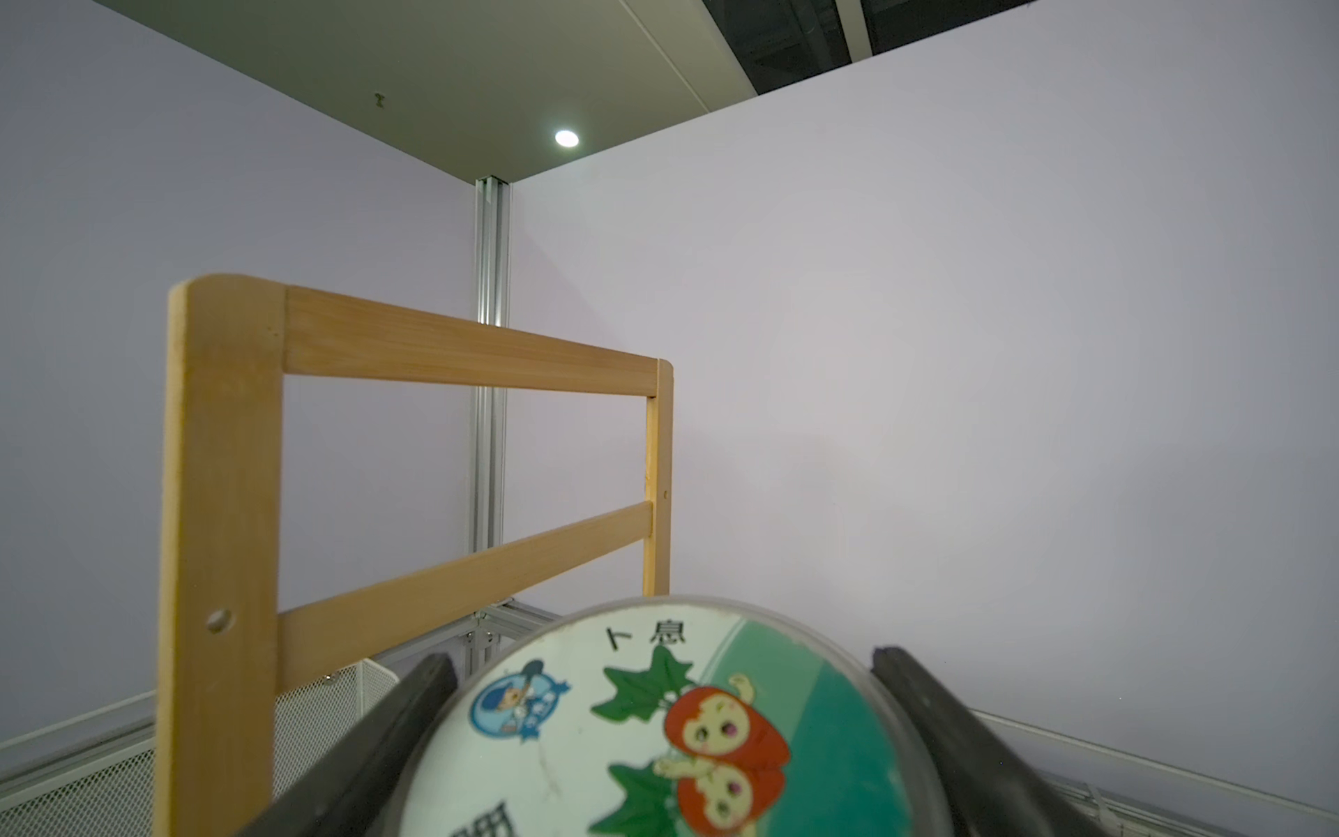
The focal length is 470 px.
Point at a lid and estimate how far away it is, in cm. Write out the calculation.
Location: (671, 716)
Edge pixels: (440, 717), (904, 717)
Size in the image = 904 - 440 = 464 px
Real size ≈ 7.9 cm
Depth = focal length × real size / size in the image = 470 × 7.9 / 464 = 8.0 cm
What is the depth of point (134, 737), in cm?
36.2
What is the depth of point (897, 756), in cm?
7.1
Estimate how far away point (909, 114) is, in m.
0.39
